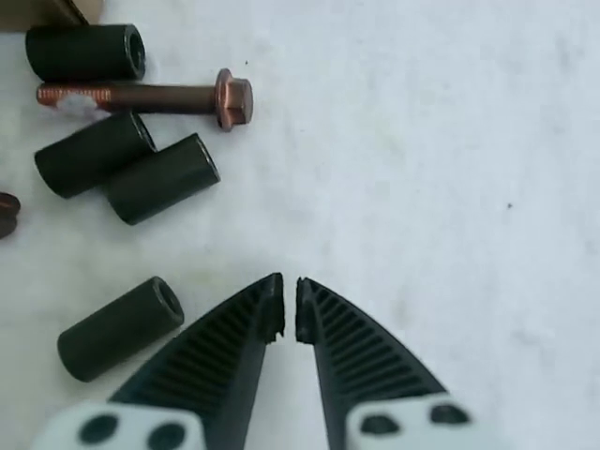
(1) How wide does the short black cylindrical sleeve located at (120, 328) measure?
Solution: I'd say 1.7 centimetres.
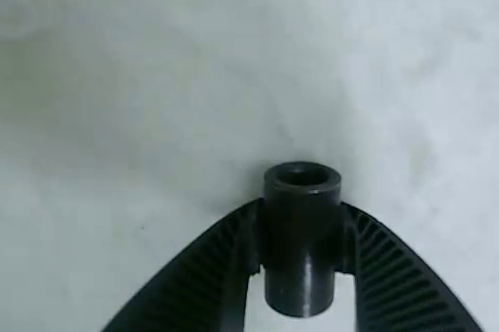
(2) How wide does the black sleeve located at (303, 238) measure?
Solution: I'd say 2.3 centimetres.
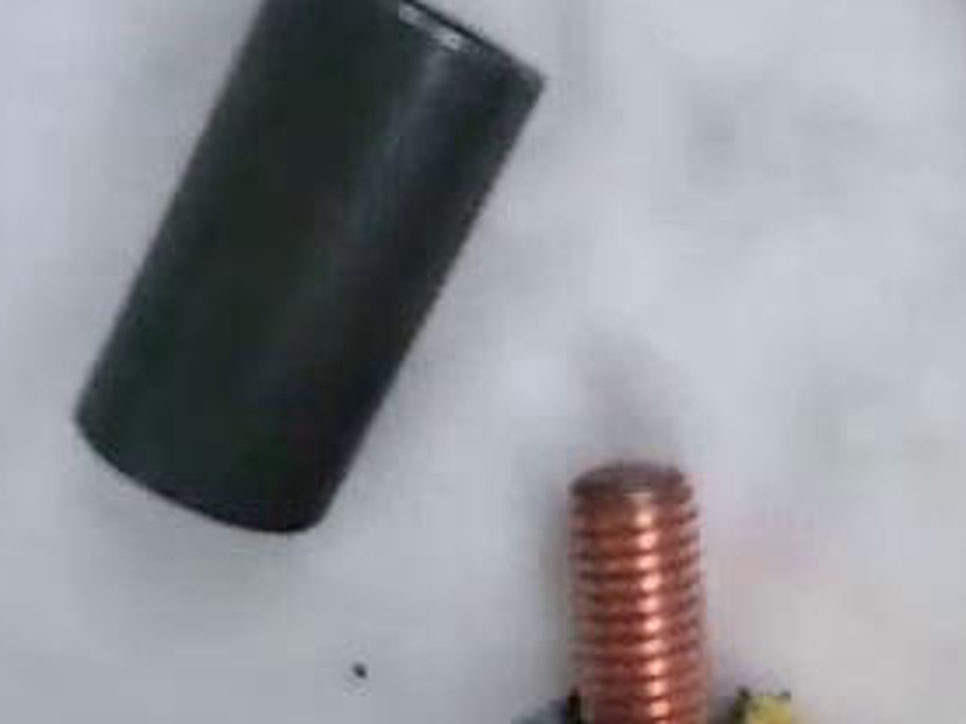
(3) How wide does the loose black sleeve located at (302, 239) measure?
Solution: I'd say 1.9 centimetres.
